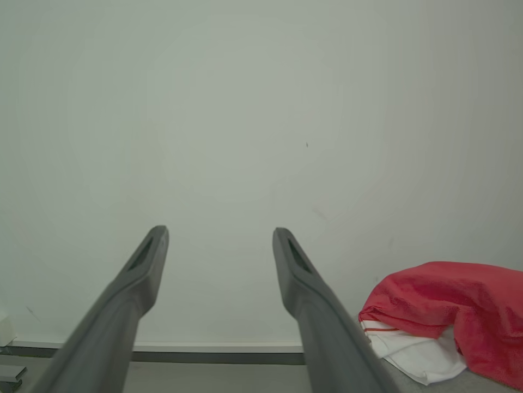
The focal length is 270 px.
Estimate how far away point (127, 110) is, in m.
0.629
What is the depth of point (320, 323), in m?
0.072
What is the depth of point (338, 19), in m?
0.514
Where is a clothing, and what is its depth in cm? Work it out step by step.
Location: (464, 305)
Edges: (463, 356), (498, 266)
Span in the image = sqrt((498 - 463)^2 + (356 - 266)^2) = 97 px
Physical span: about 10.8 cm
Distance from the camera = focal length * physical span / span in the image = 270 * 10.8 / 97 = 30.1 cm
